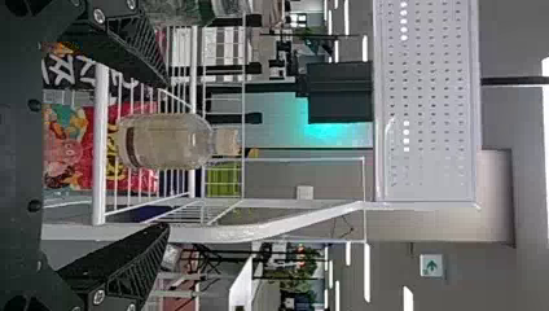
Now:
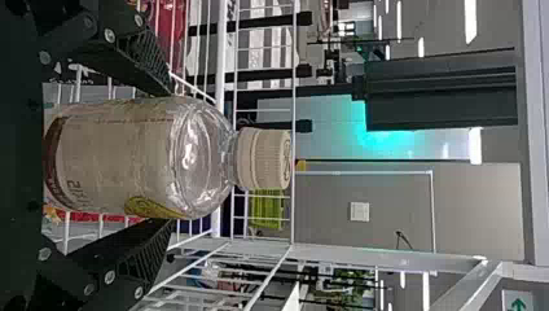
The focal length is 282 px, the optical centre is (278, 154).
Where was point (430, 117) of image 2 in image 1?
[358, 113]
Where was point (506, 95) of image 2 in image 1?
hidden
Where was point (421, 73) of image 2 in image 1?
[352, 76]
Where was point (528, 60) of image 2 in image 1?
[377, 90]
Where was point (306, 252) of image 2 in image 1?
[252, 202]
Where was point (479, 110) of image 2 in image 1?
hidden
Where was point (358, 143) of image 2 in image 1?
[303, 133]
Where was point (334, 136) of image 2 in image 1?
[283, 127]
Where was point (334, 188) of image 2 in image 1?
[282, 173]
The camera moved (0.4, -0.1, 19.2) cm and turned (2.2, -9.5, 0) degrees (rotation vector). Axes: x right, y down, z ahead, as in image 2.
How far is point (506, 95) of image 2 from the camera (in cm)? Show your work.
Match in image 1: hidden, so can't triangulate
Depth by eye ≈ 112.1 cm
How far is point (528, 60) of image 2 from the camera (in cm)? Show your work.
Match in image 1: (377, 90)
Lens distortion: small
Without the rotation = (377, 90) rotated by (-2.2, 9.5, 0) degrees = (432, 97)
Shift in x = 432 − 528 = -96 px
Pixels from centre = 432 − 278 = 154 px
Depth = (focal length × move right − pixels from centre × move ahead) ÷ shift = (282 × 0.4 − 154 × 19.2) ÷ (-96) = (112.8 − 2956.8) ÷ (-96) = -2844 ÷ (-96) = 29.6 cm
